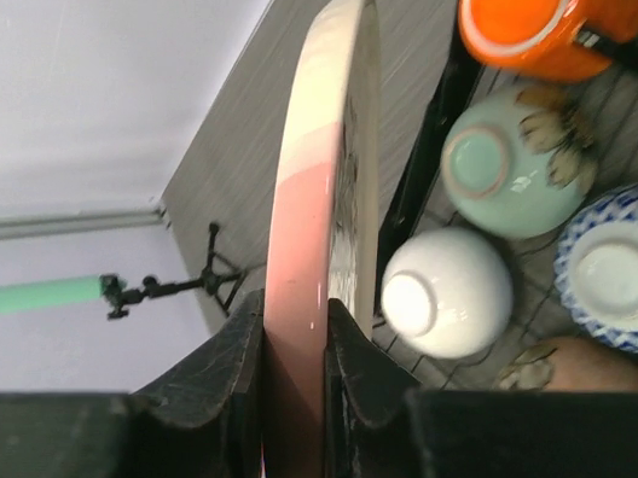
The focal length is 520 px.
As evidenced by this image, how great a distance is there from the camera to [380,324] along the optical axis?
1.896 feet

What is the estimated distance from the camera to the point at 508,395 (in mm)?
35

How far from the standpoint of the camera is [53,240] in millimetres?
920

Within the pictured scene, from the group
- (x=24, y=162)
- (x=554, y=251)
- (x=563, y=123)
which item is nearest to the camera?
(x=563, y=123)

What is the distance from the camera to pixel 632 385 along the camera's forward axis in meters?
0.346

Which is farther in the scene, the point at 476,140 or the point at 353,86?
the point at 476,140

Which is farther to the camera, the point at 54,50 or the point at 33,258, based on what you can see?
the point at 33,258

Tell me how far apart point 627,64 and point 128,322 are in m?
0.839

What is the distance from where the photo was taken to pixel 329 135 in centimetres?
12.1

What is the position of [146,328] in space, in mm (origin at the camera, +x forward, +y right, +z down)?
(932, -312, 163)

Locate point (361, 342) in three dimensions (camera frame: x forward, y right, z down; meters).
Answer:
(0.109, 0.009, 0.022)

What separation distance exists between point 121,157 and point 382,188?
49.5cm

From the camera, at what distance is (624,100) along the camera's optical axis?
0.364m

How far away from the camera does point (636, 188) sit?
33.8 centimetres

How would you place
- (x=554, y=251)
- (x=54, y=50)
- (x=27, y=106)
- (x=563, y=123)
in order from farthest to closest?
(x=27, y=106), (x=54, y=50), (x=554, y=251), (x=563, y=123)

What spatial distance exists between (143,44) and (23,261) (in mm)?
449

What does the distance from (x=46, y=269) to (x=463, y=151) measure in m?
0.775

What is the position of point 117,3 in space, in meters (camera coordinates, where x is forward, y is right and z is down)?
(0.604, -0.234, -0.275)

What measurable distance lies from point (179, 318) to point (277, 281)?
0.909m

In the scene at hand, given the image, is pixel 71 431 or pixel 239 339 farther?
pixel 239 339

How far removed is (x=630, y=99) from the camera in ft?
1.186

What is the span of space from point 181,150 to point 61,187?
0.209 metres

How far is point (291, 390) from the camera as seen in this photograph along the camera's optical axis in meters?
0.111
